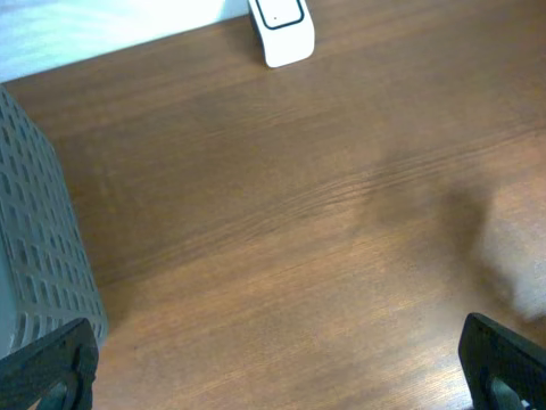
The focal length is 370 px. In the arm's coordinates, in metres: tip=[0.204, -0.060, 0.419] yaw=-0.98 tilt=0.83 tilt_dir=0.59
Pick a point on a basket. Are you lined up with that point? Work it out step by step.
Basket: at (5, 284)
Going straight down, the gripper lands at: (277, 348)
Error right in the image: about -0.193 m
Error up in the image: about 0.038 m
Image right, in the arm's axes = (cos(yaw), sin(yaw)) = (cos(-0.98), sin(-0.98)) = (0.557, -0.830)
Image up, in the arm's axes = (-sin(yaw), cos(yaw)) = (0.830, 0.557)
Move = error right * image right + error up * image up = -0.193 * (0.557, -0.830) + 0.038 * (0.830, 0.557) = (-0.076, 0.181) m
Target = tip + move = (0.204, -0.060) + (-0.076, 0.181) = (0.128, 0.121) m
Distance to move = sqrt((-0.076)^2 + 0.181^2) = 0.196 m
Lined up (within 0.02 m)? 0.196 >= 0.02, so no
